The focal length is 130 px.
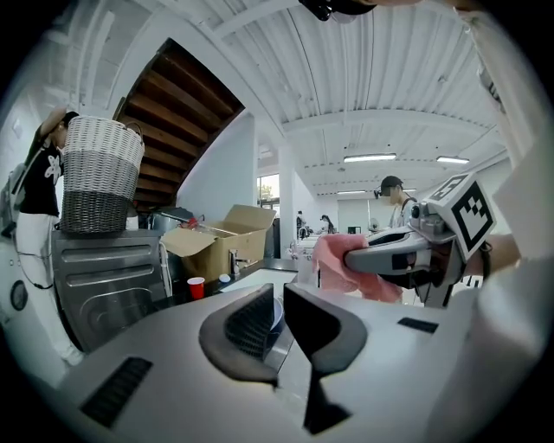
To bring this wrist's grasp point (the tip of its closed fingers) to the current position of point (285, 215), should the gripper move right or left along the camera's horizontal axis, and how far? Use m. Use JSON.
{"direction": "right", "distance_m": 0.112}

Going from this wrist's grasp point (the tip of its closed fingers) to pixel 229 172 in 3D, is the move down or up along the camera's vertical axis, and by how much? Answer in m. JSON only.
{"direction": "up", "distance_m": 0.714}

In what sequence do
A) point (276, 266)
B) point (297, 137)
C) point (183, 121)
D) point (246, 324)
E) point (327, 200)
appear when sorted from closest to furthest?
point (246, 324), point (276, 266), point (183, 121), point (297, 137), point (327, 200)

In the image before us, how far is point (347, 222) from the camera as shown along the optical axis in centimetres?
497.2

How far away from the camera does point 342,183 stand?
424.4 centimetres

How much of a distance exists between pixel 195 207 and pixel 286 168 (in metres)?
1.687

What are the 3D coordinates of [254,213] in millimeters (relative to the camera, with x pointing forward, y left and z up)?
(1400, 261, 91)

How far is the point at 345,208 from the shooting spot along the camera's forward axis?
5.005 m

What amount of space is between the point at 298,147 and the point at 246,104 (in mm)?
1698

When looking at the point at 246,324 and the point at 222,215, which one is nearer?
the point at 246,324

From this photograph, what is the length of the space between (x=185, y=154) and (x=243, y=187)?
1163mm

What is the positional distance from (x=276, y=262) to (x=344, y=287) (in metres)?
1.002

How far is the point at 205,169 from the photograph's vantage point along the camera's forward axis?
1830 millimetres

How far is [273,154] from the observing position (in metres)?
3.053

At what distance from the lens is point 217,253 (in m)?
0.769

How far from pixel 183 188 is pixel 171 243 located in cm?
194.7

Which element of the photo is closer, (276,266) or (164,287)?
(164,287)

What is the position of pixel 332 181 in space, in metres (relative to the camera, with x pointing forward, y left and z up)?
(4.226, -1.885, 1.398)

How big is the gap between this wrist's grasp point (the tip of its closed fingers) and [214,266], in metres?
0.827

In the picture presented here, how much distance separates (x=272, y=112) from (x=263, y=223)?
159.3 cm

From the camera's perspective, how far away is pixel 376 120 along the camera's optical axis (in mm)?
1413

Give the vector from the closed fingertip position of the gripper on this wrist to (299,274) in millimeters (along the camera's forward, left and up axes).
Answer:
(710, -129, -296)

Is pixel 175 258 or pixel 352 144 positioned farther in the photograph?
pixel 352 144

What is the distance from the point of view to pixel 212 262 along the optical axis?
2.564 ft

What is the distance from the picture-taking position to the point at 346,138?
2260 millimetres

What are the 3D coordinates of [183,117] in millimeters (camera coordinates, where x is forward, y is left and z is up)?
(1187, 1217, 1341)

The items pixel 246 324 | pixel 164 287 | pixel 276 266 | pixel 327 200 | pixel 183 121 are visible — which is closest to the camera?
pixel 246 324
